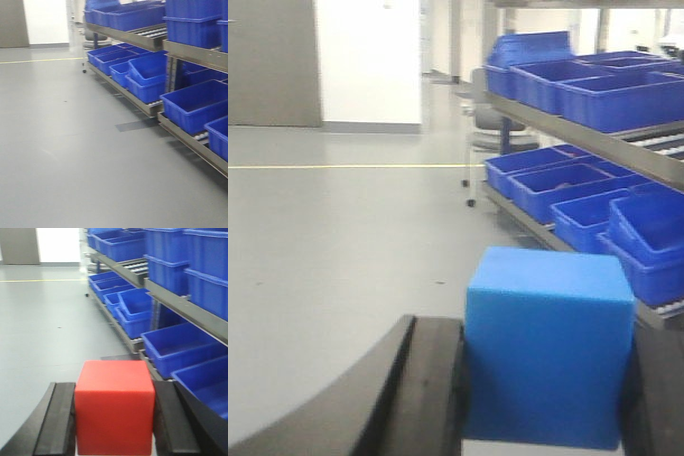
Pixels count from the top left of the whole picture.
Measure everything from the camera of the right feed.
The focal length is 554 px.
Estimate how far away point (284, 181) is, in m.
3.760
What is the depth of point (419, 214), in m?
3.317
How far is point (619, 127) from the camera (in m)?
2.079
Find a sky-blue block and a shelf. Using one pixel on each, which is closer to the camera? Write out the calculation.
Sky-blue block: at (546, 342), depth ≈ 10.6 cm
Shelf: at (658, 157), depth ≈ 177.4 cm
Depths: 10.6 < 177.4
Closer: sky-blue block
